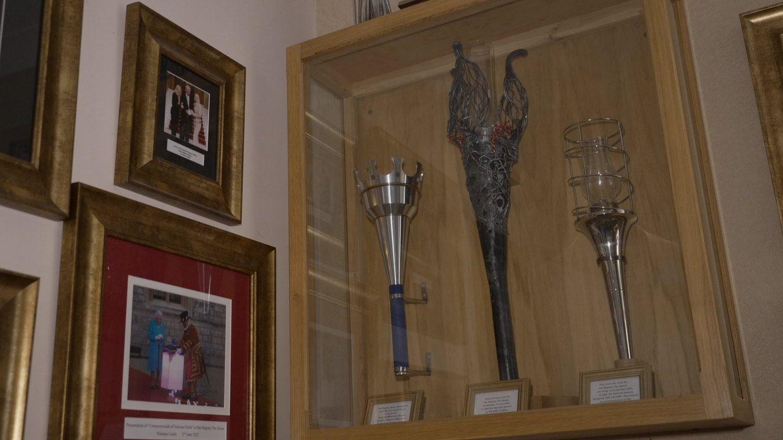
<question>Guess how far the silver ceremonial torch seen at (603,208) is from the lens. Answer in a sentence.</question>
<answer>From the viewpoint of this photo, the silver ceremonial torch seen at (603,208) is 2.03 m away.</answer>
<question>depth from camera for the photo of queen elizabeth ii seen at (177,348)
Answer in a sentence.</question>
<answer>The photo of queen elizabeth ii seen at (177,348) is at a depth of 1.94 m.</answer>
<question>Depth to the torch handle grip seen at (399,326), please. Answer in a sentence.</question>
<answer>Seen from the camera, the torch handle grip seen at (399,326) lies at a depth of 2.13 m.</answer>
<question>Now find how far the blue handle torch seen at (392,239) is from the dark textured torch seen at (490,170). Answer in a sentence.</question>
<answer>The dark textured torch seen at (490,170) and the blue handle torch seen at (392,239) sit about 0.23 m from each other.</answer>
